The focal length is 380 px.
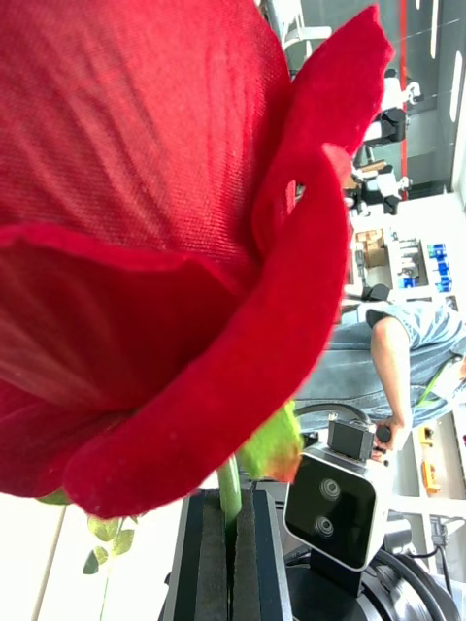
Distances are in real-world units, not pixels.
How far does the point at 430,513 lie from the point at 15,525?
5216 mm

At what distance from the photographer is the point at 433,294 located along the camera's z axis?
4.865 m

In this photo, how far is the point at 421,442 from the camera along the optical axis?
4.791 meters

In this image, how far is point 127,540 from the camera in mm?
602

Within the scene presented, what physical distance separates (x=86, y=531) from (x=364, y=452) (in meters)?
0.503

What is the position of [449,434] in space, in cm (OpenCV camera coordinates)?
(270.1, 153.4, 467.5)

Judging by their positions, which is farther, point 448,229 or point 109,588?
point 448,229

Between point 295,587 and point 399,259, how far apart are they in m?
5.794

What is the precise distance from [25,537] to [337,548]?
0.453 metres

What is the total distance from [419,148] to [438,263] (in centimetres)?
169.8

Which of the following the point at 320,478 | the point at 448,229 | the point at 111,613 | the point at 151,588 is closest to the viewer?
the point at 320,478

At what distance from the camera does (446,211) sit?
5.227m

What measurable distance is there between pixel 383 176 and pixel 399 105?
1558 millimetres

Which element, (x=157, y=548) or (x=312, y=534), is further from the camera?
(x=157, y=548)

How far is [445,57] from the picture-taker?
447.3cm

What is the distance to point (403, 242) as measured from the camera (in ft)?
17.920

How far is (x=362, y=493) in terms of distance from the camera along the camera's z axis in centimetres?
17.1

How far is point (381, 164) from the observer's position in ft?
12.917

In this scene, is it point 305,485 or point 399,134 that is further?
point 399,134

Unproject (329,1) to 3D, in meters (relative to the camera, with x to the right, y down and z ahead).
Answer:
(1.120, -3.520, 4.272)

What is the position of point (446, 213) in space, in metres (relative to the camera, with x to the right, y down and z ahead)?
(2.970, -1.340, 5.214)

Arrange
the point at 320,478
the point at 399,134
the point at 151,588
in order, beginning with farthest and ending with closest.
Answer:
the point at 399,134 > the point at 151,588 > the point at 320,478

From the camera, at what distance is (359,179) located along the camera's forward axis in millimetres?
3815
